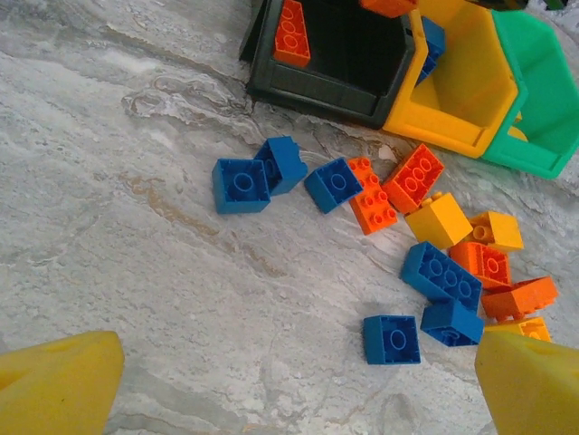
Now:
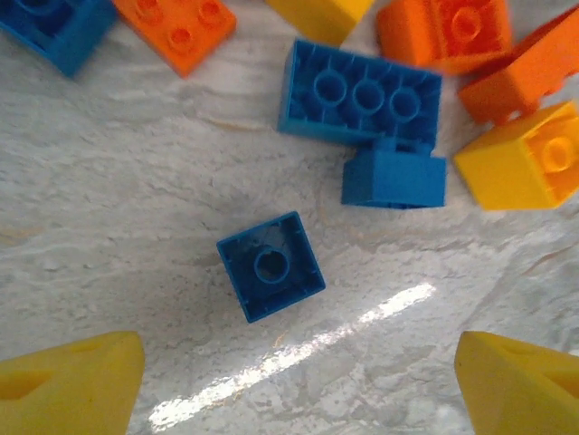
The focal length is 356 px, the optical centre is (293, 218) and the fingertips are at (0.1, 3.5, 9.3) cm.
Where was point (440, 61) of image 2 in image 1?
[480, 276]
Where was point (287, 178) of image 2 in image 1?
[397, 303]
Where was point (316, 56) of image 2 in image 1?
[431, 250]
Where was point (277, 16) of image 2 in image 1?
[408, 226]
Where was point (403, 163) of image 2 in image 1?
[466, 313]
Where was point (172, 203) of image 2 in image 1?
[344, 290]
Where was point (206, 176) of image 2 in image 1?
[363, 284]
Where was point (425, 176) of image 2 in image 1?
[474, 324]
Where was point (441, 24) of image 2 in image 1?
[482, 260]
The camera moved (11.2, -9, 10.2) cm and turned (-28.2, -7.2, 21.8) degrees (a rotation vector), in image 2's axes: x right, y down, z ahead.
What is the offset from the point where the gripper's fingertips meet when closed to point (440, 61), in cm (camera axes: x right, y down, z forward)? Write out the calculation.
Match in image 1: (480, 276)
Lens distortion: small
Corrected for the turn = (480, 276) rotated by (28.2, 7.2, -21.8) degrees = (537, -4)
Parallax in x = 537 - 440 = 97 px
Pixels from centre = 537 - 293 = 244 px
Depth = (focal length * move right - pixels from centre * move ahead) / parallax = (356 * 11.2 - 244 * 10.2) / 97 = (3987.2 - 2488.8) / 97 = 1498.4 / 97 = 15.4 cm
Right of the camera = (x - centre x) * depth / focal length = (440 - 293) * 15.4 / 356 = 6.4 cm
Down from the camera = (y - centre y) * depth / focal length = (61 - 218) * 15.4 / 356 = -6.8 cm
From the fingertips = (right, down, depth) - fingertips = (6.4, -6.8, 15.4) - (0.1, 3.5, 9.3) = (6.3, -10.3, 6.1) cm
If I closed now, would that point be between the fingertips? no
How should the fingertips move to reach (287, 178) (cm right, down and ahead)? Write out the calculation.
Match in image 1: (397, 303)
Lens distortion: small
Corrected for the turn = (397, 303) rotated by (28.2, 7.2, -21.8) degrees = (443, 69)
Parallax in x = 443 - 287 = 156 px
Pixels from centre = 443 - 293 = 150 px
Depth = (focal length * move right - pixels from centre * move ahead) / parallax = (356 * 11.2 - 150 * 10.2) / 156 = (3987.2 - 1530) / 156 = 2457.2 / 156 = 15.8 cm
Right of the camera = (x - centre x) * depth / focal length = (287 - 293) * 15.8 / 356 = -0.3 cm
Down from the camera = (y - centre y) * depth / focal length = (178 - 218) * 15.8 / 356 = -1.8 cm
From the fingertips = (right, down, depth) - fingertips = (-0.3, -1.8, 15.8) - (0.1, 3.5, 9.3) = (-0.4, -5.3, 6.5) cm
If I closed now, would that point be between the fingertips? no
